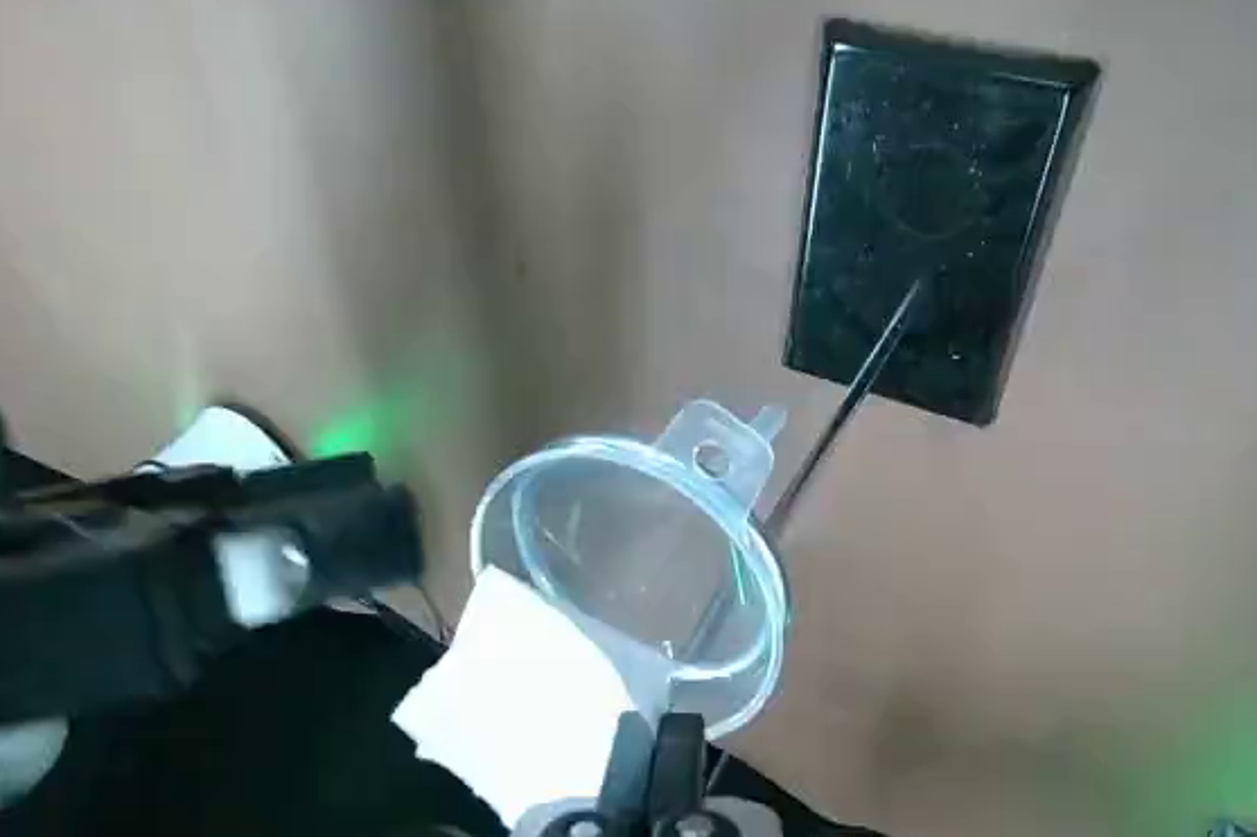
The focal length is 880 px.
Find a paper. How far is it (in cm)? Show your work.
Location: (517, 711)
Edges: (477, 792), (585, 620)
Apparent size = sqrt((585 - 477)^2 + (792 - 620)^2) = 203 px
True size ≈ 3.9 cm
Depth = focal length * true size / apparent size = 880 * 3.9 / 203 = 16.9 cm
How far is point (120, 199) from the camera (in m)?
0.791
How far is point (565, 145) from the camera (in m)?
0.556
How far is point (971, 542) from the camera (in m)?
0.590
